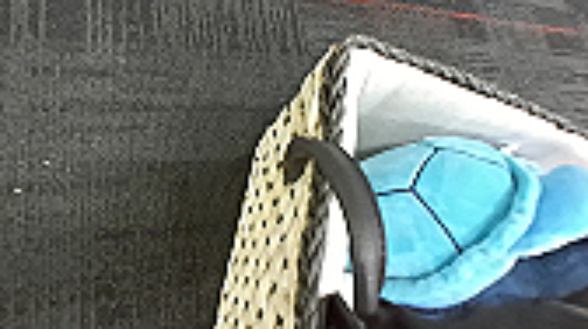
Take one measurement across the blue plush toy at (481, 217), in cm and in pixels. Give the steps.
Real span ≈ 8.7 cm
Opposite edges: (469, 140), (492, 282)
Span in the image = √((492 - 469)² + (282 - 140)²) = 144 px
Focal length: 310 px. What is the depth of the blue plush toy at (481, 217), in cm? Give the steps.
Depth = focal length · real span / span in the image = 310 · 8.7 / 144 = 18.7 cm
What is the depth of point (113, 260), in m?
0.266
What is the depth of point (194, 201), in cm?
30.2
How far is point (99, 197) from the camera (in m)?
0.275
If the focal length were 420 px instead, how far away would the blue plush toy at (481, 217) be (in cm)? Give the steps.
Depth = focal length · real span / span in the image = 420 · 8.7 / 144 = 25.4 cm
